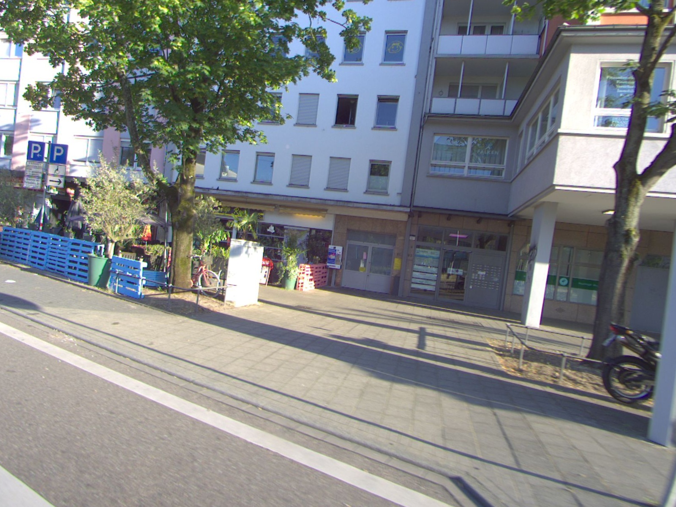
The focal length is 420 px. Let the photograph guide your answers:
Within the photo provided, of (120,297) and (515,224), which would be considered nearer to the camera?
(120,297)

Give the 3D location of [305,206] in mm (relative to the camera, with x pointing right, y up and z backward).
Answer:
(-1604, 2197, -20356)

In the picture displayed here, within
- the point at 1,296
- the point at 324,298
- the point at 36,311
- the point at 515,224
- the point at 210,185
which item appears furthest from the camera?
the point at 210,185

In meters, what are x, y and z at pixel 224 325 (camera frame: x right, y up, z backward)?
(-2.12, -1.30, -7.62)

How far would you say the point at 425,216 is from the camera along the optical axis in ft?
63.7

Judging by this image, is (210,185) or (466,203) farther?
(210,185)

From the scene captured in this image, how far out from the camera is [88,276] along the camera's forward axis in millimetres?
10085

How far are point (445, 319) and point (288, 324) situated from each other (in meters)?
6.39

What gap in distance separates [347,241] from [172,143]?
38.6 ft

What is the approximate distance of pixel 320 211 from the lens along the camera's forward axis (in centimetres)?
1997

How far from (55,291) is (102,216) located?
1.90 metres

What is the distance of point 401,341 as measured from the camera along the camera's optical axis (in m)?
8.59

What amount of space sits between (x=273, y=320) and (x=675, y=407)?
6.72 meters

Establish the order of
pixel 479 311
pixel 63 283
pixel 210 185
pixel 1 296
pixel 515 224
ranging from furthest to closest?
pixel 210 185
pixel 515 224
pixel 479 311
pixel 63 283
pixel 1 296

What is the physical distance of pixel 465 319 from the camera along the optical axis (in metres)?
14.2

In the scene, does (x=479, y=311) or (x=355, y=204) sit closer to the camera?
(x=479, y=311)

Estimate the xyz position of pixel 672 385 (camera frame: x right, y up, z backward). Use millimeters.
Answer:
(3471, -1327, -4521)

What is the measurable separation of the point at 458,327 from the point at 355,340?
4861mm

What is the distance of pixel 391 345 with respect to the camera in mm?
7981

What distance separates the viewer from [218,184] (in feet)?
70.8

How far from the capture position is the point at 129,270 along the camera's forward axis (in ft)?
30.6

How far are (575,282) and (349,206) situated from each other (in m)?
9.97

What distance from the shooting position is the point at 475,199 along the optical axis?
18.9 metres
